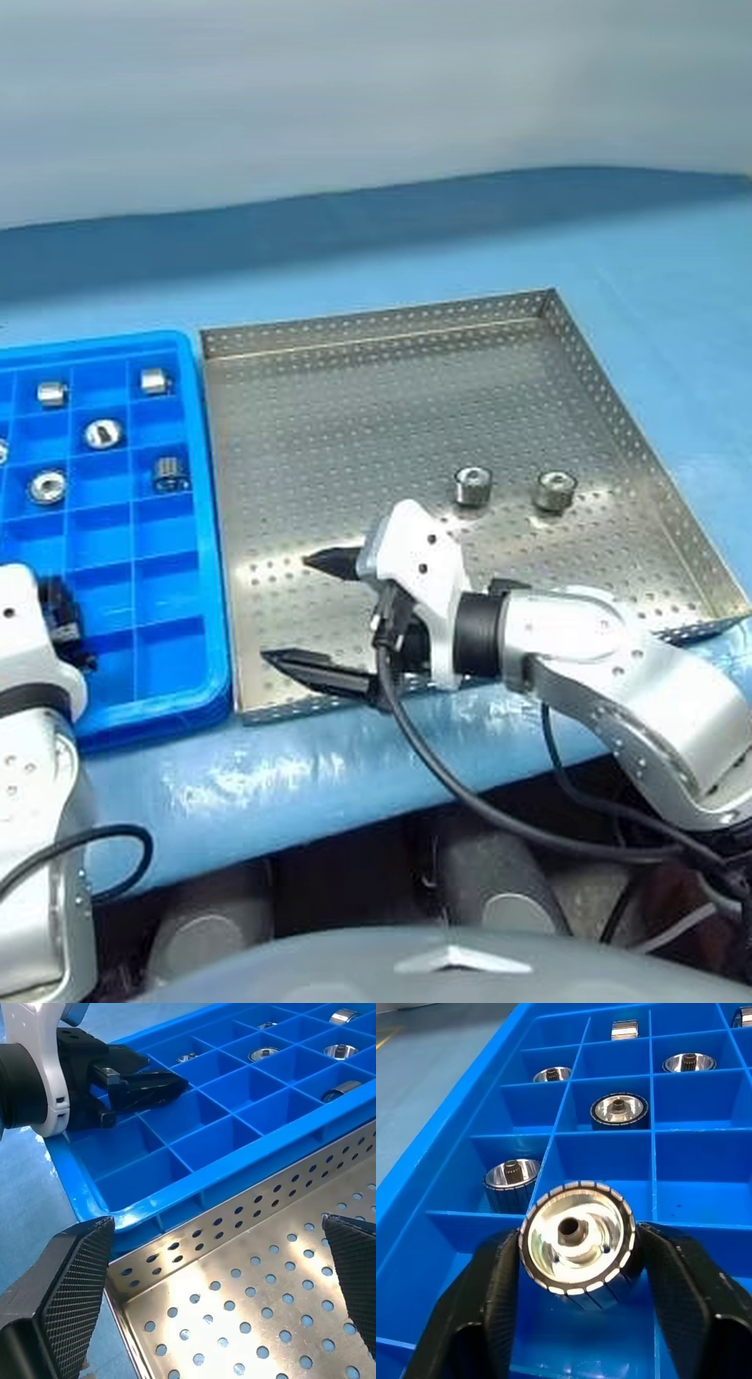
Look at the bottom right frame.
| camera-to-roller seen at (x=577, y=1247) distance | 0.10 meters |
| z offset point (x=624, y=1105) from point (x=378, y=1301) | 0.08 meters |
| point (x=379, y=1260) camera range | 0.11 meters |
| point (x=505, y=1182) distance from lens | 0.16 meters |
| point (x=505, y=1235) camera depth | 0.10 meters |
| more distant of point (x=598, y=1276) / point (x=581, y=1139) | Point (x=581, y=1139) |
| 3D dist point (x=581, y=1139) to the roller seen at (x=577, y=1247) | 0.08 meters |
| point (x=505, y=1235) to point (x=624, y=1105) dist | 0.12 meters |
